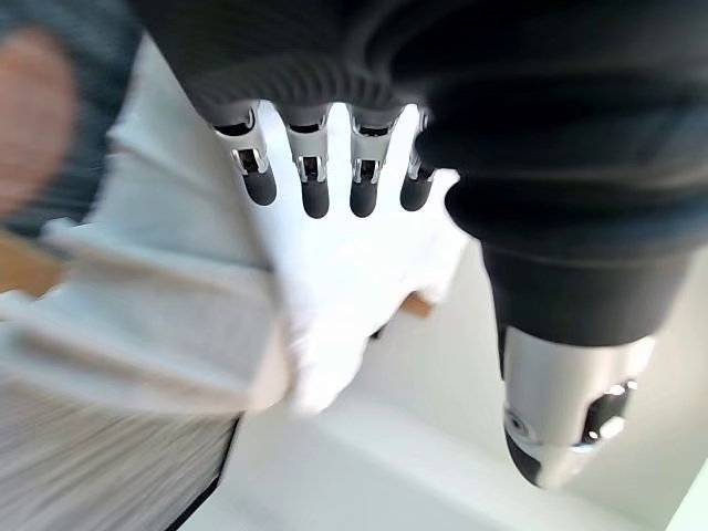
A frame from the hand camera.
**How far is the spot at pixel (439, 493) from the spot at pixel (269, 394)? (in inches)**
Approximately 51.1 in.

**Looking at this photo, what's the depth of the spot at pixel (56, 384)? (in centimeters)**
Approximately 44.3 cm.

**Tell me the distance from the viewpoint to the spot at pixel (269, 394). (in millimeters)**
Approximately 443 mm.

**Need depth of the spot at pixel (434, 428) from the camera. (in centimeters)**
Approximately 180.3 cm.

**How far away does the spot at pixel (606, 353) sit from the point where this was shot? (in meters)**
Approximately 0.070 m.

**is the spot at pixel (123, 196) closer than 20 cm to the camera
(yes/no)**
No.

